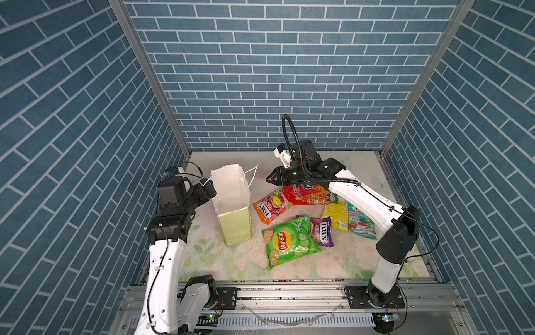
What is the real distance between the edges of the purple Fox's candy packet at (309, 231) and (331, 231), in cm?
9.6
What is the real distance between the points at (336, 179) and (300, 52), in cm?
58.5
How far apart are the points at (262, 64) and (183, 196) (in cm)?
64.2
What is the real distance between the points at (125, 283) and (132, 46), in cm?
89.6
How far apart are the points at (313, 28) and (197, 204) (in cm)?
75.5
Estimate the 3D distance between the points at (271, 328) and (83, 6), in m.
1.170
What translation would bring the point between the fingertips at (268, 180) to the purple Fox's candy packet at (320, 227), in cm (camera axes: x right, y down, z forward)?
21.8, 21.0, 10.7
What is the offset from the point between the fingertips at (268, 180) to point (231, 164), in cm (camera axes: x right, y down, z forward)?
-15.2, -5.9, 4.9
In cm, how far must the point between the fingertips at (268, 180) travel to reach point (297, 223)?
23.6
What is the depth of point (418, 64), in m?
0.886
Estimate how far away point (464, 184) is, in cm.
72.7
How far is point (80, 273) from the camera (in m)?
0.585
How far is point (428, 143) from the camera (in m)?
0.899
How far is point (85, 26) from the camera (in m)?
0.602
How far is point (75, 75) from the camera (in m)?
0.570
